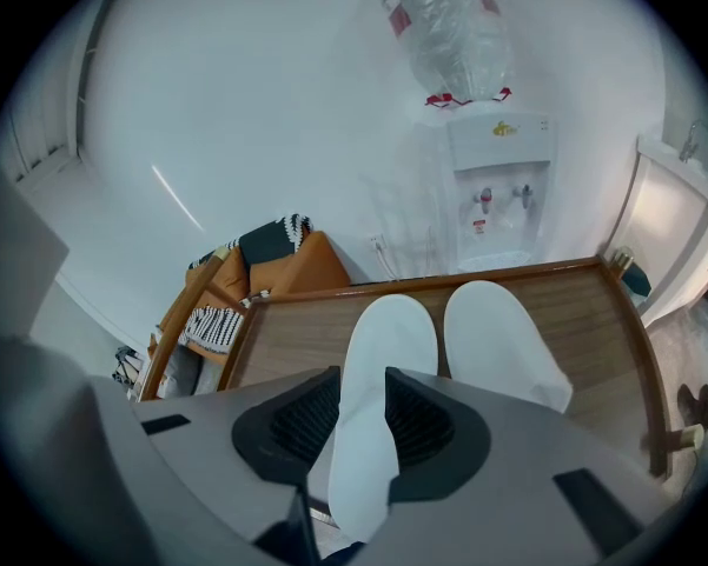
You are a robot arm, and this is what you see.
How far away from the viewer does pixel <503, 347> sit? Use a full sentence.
The range from the camera to pixel <503, 347> is 153 mm.
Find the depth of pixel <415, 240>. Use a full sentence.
Pixel <415, 240> has a depth from the camera of 791 mm.
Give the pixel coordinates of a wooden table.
<297, 333>
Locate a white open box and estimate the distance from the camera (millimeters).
This photo doesn't show any white open box.
